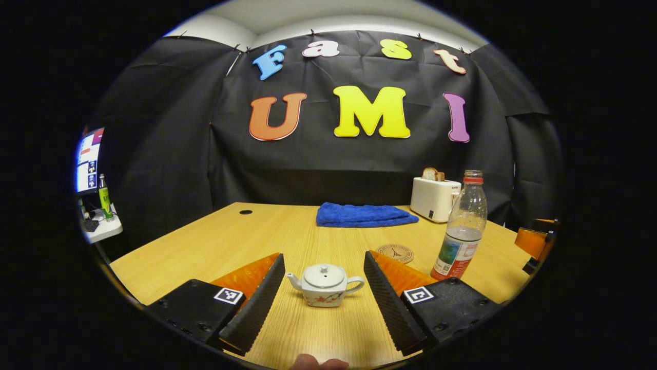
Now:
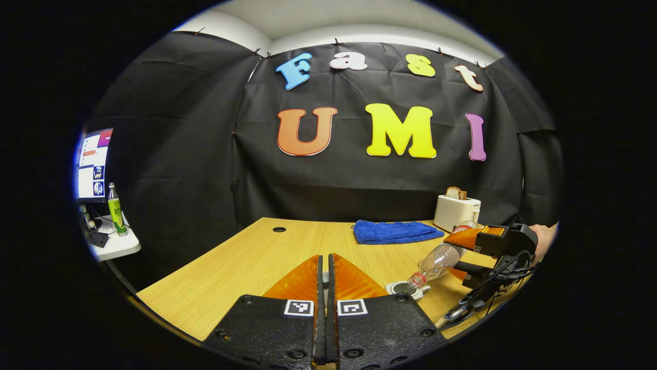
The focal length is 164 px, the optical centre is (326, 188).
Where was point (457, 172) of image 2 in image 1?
[435, 153]
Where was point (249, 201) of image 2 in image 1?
[225, 187]
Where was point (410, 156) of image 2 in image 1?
[381, 136]
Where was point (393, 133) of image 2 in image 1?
[362, 114]
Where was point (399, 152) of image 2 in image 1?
[368, 132]
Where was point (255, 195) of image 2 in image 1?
[230, 181]
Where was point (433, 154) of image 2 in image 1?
[406, 134]
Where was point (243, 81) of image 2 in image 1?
[221, 75]
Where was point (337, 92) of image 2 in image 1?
[308, 78]
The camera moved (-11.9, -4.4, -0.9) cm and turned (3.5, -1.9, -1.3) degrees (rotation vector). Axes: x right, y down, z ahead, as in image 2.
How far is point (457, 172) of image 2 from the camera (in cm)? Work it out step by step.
Same point in image 1: (435, 153)
Lens distortion: too large to triangulate
Depth ~ 61.8 cm
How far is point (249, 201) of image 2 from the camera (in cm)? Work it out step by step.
Same point in image 1: (225, 187)
Lens distortion: too large to triangulate
Depth ~ 82.1 cm
